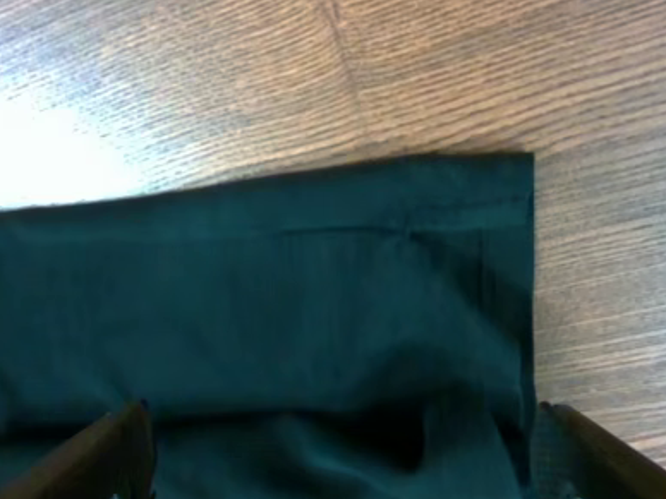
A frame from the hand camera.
Give the horizontal offset in the image from the fingertips to the dark fabric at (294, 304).
Answer:
left 2.6 centimetres
What's the remaining forward stroke to the dark fabric?
Answer:
about 12.2 centimetres
